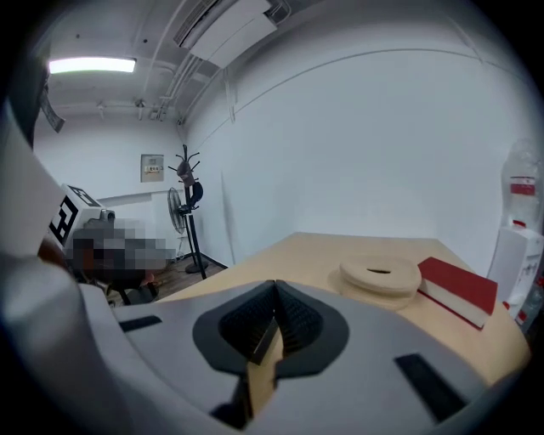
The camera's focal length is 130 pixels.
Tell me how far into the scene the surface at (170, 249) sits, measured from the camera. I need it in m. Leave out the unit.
2.326
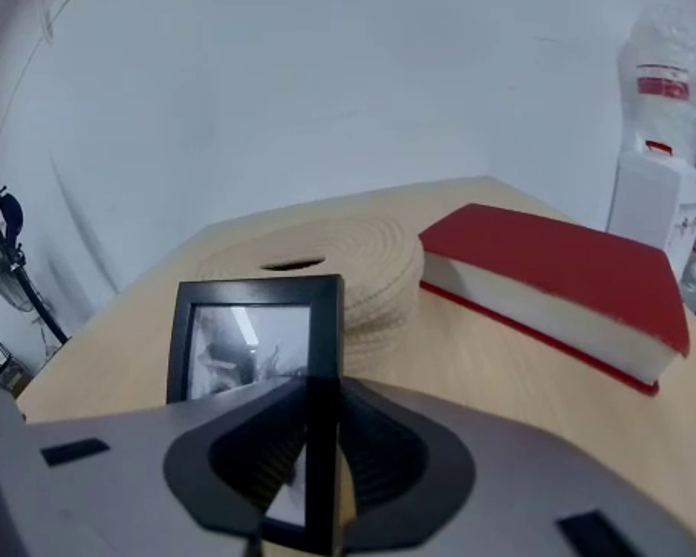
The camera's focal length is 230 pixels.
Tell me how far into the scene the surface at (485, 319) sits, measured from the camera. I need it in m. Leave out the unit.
0.215
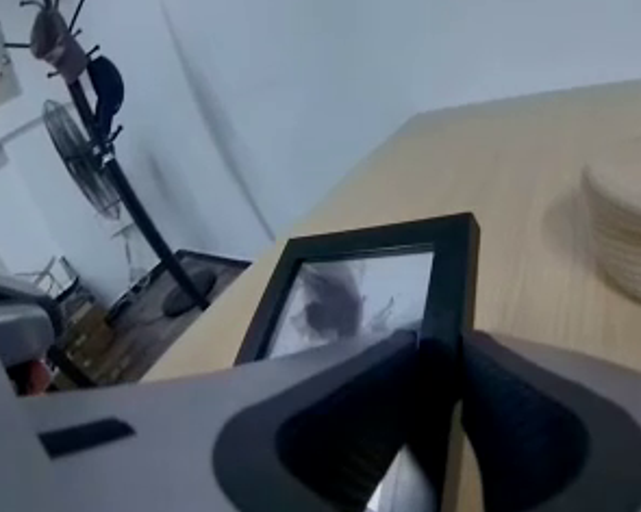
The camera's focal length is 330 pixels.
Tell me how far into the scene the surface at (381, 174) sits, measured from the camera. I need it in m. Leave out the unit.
0.596
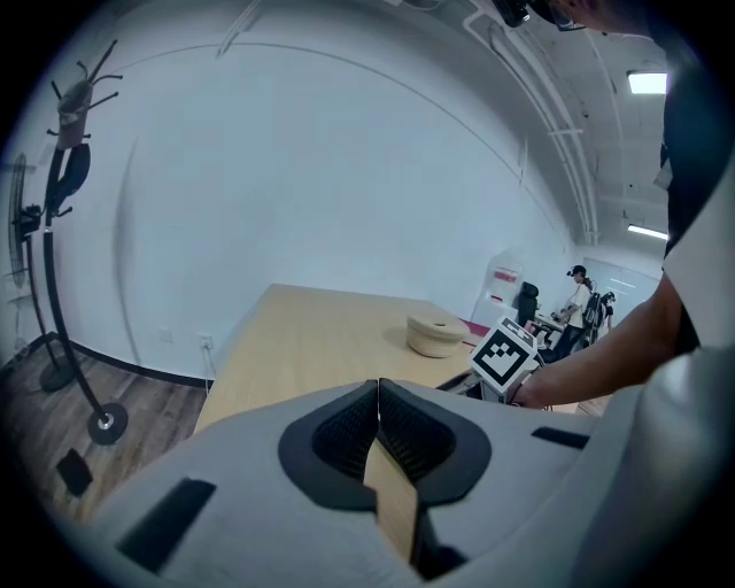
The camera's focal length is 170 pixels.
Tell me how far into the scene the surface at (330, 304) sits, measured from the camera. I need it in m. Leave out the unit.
0.727
